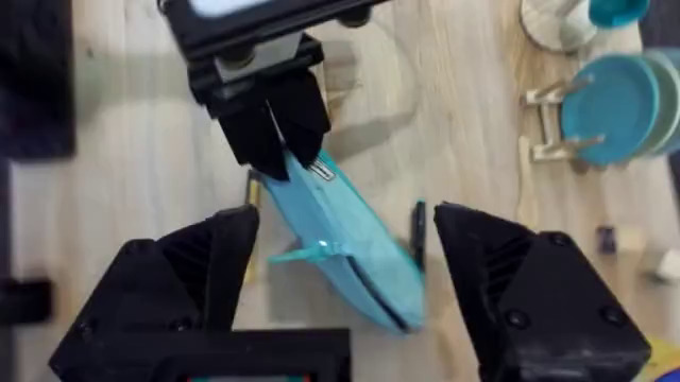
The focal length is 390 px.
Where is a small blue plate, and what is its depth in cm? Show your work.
Pixel: (610, 110)
Edges: (584, 159), (638, 58)
Size in the image = sqrt((638 - 584)^2 + (159 - 58)^2) = 115 px
True size: about 11.1 cm
Depth = focal length * true size / size in the image = 390 * 11.1 / 115 = 37.6 cm
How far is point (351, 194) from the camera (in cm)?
39.6
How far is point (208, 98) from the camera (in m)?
0.281
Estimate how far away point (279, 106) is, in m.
0.316
